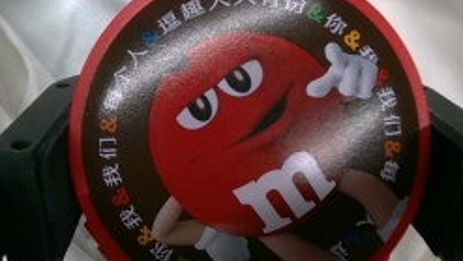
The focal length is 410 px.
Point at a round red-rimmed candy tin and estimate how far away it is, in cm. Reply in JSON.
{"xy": [250, 132], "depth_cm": 7.3}
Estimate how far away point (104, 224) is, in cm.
7.4
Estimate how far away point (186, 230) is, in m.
0.07
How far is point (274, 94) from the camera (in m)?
0.07
